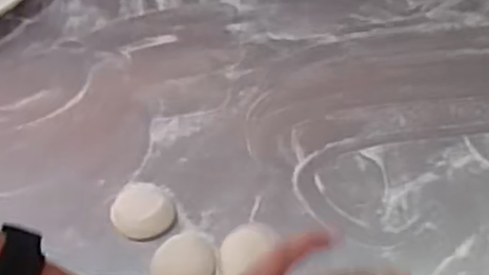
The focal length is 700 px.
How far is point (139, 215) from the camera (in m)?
0.466
